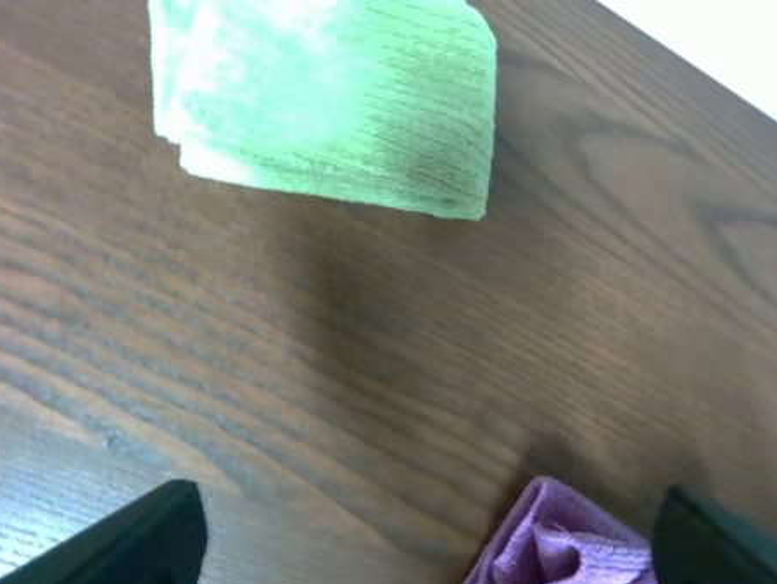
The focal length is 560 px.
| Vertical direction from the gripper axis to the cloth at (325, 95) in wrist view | up |
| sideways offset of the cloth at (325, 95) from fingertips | left by 4.3 centimeters |
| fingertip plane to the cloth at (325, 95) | 19.0 centimeters |
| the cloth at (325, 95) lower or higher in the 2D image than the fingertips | higher |
